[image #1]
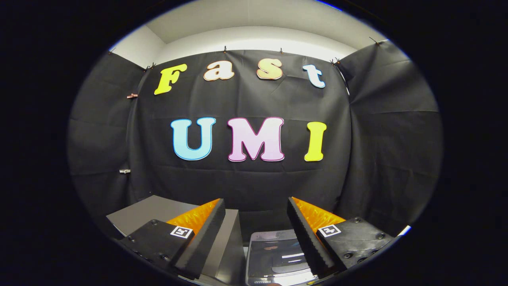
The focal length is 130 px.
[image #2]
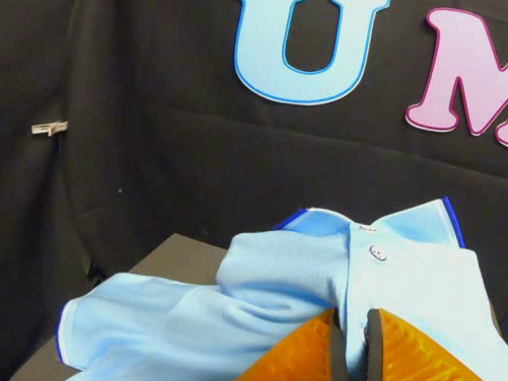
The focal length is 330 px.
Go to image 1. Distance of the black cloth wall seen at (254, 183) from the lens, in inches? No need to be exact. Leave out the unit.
32

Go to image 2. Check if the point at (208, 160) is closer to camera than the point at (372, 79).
nope

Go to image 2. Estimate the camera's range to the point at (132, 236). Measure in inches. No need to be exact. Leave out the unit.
41

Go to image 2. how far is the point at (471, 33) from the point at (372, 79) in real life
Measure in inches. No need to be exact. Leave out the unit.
10

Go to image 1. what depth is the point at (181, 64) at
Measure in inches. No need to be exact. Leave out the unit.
28

